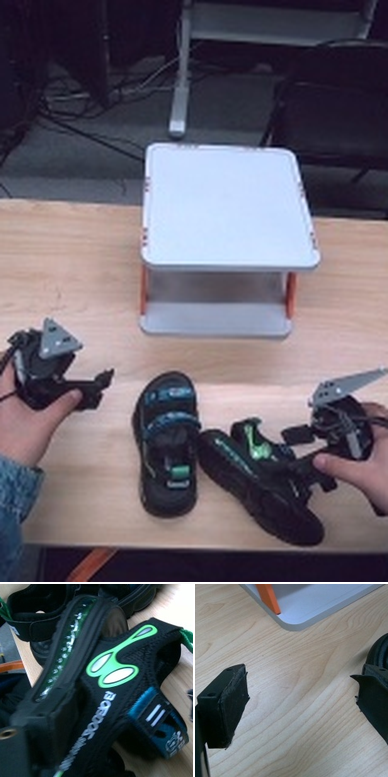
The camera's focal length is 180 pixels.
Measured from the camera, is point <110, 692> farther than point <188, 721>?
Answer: No.
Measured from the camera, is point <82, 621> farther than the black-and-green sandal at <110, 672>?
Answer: Yes.
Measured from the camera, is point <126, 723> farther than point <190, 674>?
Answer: No.
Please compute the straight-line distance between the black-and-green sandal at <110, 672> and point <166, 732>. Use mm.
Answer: Approximately 48 mm.
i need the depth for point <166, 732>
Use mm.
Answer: Approximately 96 mm.
